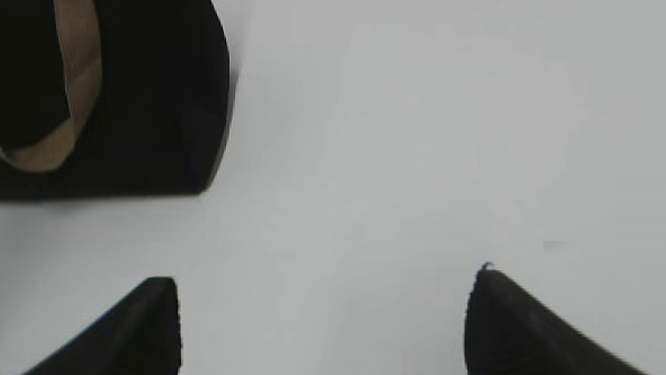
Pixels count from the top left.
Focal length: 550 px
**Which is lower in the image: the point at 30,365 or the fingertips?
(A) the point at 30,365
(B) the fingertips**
A

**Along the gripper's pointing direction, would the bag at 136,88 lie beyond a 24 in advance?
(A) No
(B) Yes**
A

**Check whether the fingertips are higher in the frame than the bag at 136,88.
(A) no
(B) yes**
A

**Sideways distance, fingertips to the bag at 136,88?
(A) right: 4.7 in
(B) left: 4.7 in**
B

